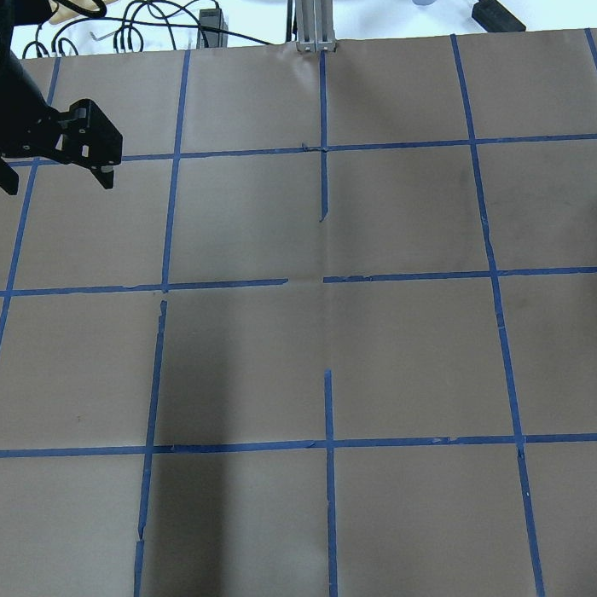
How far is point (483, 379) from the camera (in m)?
0.81
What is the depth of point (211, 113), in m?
1.03
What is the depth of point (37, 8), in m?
0.45
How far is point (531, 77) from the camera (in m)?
1.03
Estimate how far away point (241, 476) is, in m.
0.77
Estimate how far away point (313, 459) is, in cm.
77.7
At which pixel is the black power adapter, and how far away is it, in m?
(489, 13), 1.164 m
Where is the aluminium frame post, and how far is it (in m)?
(315, 6), 0.977 m
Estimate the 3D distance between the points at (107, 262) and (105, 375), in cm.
18.1
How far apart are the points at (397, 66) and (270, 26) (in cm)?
32.6
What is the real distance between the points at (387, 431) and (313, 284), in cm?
23.8
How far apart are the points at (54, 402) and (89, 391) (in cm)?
5.0
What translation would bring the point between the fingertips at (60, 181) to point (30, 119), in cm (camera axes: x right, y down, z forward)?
2.8, -2.4, -12.0
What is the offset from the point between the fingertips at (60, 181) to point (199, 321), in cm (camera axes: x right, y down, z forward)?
7.4, 15.0, 30.4
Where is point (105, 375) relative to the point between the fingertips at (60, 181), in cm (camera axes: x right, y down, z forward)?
-5.4, 22.4, 27.5
